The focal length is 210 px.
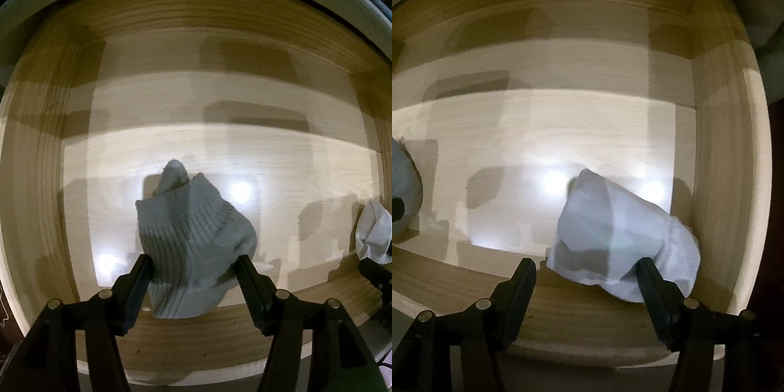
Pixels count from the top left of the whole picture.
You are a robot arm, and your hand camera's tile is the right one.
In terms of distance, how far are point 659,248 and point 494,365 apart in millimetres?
94

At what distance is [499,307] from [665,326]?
6.4cm

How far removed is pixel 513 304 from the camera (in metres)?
0.075

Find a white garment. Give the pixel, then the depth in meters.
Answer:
(621, 236), 0.105 meters

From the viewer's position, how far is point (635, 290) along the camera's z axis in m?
0.105

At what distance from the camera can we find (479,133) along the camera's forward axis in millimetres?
132

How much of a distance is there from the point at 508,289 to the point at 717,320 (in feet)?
0.289

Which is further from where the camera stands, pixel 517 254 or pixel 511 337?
pixel 517 254

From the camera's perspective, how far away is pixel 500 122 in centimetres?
13.1

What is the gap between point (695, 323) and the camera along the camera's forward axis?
0.059m

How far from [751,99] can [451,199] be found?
196mm

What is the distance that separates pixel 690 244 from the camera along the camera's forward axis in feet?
0.360

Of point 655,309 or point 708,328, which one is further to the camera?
point 655,309

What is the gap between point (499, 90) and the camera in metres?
0.129

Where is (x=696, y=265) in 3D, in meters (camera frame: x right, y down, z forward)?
(0.063, 0.039, 0.107)

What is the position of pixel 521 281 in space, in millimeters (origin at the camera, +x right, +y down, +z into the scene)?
(-31, 40, 91)

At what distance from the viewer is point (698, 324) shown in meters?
0.058

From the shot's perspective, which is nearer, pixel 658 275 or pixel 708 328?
pixel 708 328
